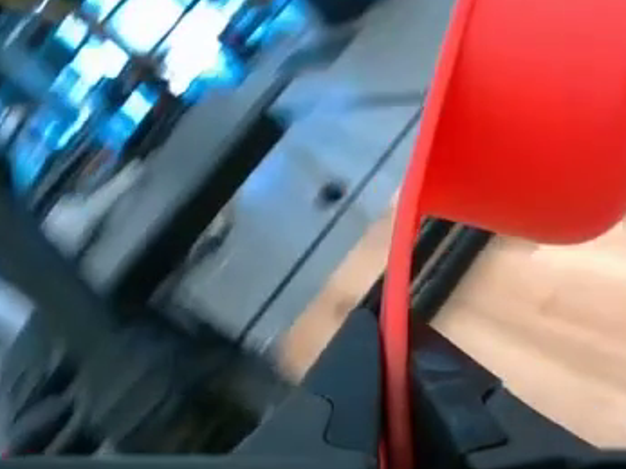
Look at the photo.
Operator: Looking at this photo, what's the depth of the spot at pixel 471,147?
Robot: That's 10.6 cm.
Operator: What is the direct line distance between the spot at pixel 179,358 and the spot at pixel 280,430?
Robot: Approximately 37.4 cm.
Operator: Camera distance of the spot at pixel 134,177?
Robot: The depth is 102.9 cm.
Operator: The spot at pixel 89,45 from the spot at pixel 399,154, distance?
Robot: My estimate is 242.9 cm.
Operator: Depth comparison between the spot at pixel 280,430 and the spot at pixel 89,45: which is farther?
Robot: It's the spot at pixel 89,45.
Operator: How far apart are the spot at pixel 498,181 and the spot at pixel 471,147 in real space, point to point?
Robot: approx 1.0 cm
Operator: Is it the case that the spot at pixel 399,154 lies farther from the camera than the spot at pixel 179,358?
Robot: Yes.
Operator: How far does the camera sit from the spot at pixel 498,181?
Robot: About 11.0 cm from the camera.
